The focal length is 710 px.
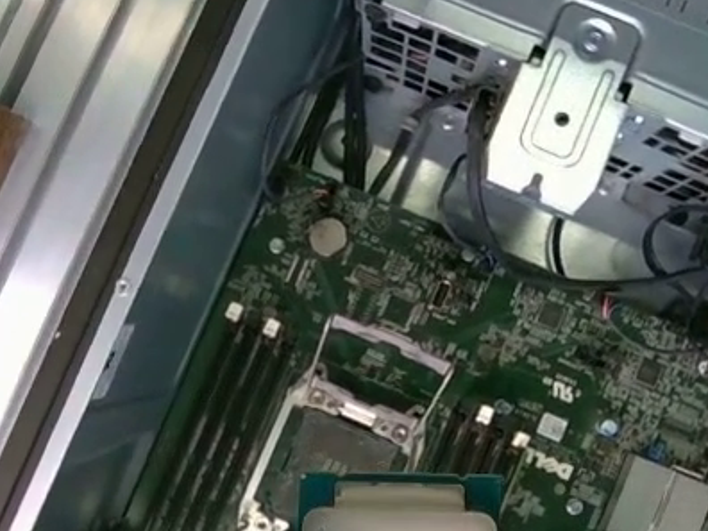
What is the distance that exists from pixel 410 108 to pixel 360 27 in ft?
0.218

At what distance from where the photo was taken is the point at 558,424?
36.2 centimetres

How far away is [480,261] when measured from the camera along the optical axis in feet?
1.213

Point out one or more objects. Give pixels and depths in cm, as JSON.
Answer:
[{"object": "green motherboard", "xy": [594, 378], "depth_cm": 36.5}, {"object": "metal-framed socket", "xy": [353, 404], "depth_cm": 35.7}]

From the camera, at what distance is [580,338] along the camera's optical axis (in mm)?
367

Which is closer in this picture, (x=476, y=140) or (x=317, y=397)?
(x=476, y=140)

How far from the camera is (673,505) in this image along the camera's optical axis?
0.347m

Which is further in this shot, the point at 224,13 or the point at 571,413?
the point at 571,413

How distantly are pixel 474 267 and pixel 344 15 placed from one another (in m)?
0.148

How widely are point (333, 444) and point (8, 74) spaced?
282 millimetres

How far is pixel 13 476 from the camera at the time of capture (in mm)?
218

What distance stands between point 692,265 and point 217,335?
259 mm

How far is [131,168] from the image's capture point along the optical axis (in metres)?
0.226

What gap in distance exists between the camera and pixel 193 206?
0.279m

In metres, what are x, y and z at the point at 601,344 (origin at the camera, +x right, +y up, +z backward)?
(0.129, -0.041, -0.367)

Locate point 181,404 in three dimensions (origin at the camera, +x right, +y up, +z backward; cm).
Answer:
(-9.0, -7.3, -36.7)

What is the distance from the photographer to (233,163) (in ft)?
1.007

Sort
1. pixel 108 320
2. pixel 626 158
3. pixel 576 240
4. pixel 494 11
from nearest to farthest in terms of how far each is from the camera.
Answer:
pixel 108 320, pixel 494 11, pixel 626 158, pixel 576 240
